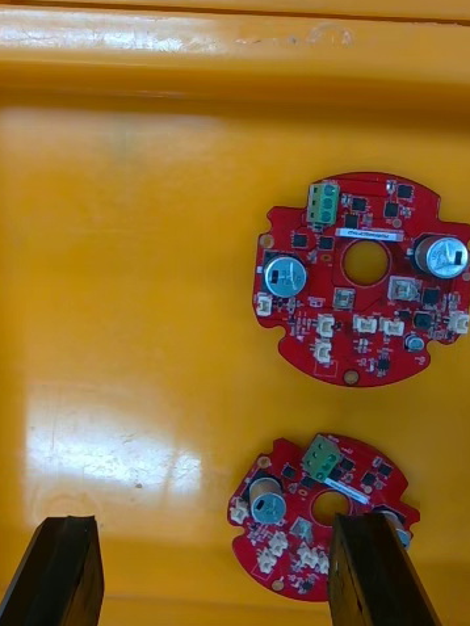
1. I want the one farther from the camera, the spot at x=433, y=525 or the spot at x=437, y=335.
spot at x=433, y=525
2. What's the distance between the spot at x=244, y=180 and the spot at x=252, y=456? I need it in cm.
13.4
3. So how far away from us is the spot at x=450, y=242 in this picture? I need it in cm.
19.8
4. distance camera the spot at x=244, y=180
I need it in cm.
21.3
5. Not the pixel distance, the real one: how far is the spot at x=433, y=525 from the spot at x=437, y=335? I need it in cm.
11.3
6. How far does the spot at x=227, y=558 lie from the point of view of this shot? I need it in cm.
28.3
